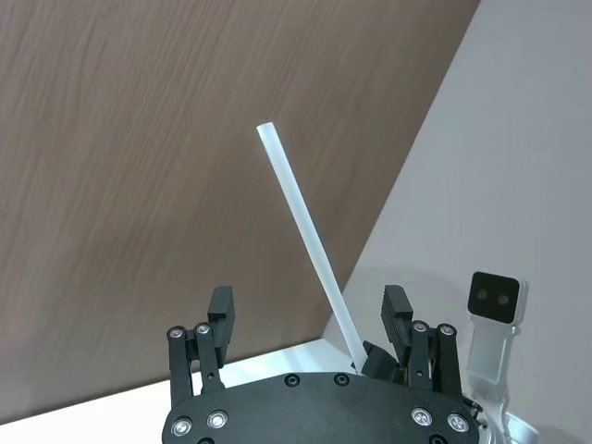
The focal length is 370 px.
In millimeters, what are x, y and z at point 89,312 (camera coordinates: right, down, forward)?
(-206, 88, 361)

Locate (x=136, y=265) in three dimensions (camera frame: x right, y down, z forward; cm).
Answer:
(-16.7, 4.4, 38.1)

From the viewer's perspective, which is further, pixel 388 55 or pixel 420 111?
pixel 420 111

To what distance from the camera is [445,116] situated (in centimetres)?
75.6

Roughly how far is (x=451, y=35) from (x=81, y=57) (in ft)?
2.286

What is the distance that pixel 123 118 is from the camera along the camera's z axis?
307 mm

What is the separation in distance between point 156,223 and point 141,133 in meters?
0.096

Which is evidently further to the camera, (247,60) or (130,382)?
(130,382)

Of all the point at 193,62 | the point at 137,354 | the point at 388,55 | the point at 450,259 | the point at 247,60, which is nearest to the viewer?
the point at 193,62

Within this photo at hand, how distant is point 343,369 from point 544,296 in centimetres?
40.5

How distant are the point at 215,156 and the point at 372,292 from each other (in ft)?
1.758

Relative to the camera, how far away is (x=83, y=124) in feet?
0.934

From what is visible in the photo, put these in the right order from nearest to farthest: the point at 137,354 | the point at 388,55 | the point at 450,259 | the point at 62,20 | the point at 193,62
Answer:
1. the point at 62,20
2. the point at 193,62
3. the point at 137,354
4. the point at 388,55
5. the point at 450,259

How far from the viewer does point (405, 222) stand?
78.2 cm

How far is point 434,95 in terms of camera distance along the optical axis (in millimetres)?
768

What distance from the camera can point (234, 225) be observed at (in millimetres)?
469

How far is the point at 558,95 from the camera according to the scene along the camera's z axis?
642 mm

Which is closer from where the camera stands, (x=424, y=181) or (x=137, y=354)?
(x=137, y=354)

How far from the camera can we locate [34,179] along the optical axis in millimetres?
275

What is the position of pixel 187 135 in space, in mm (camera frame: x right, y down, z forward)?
(-107, -88, 361)

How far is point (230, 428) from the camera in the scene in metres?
0.117

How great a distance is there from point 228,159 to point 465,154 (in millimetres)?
523

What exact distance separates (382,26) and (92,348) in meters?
0.565
